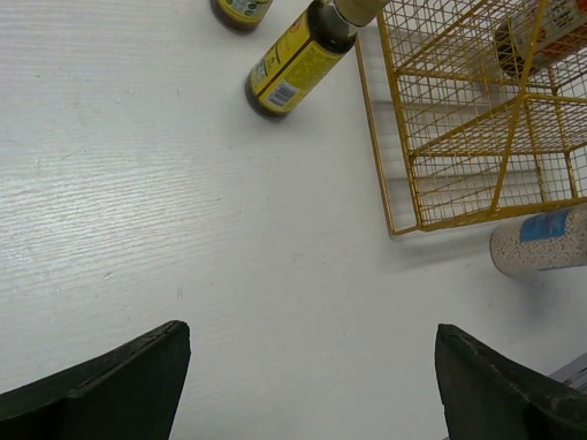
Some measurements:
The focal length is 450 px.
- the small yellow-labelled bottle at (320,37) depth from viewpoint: 28.2 centimetres
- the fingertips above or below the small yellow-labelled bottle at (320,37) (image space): below
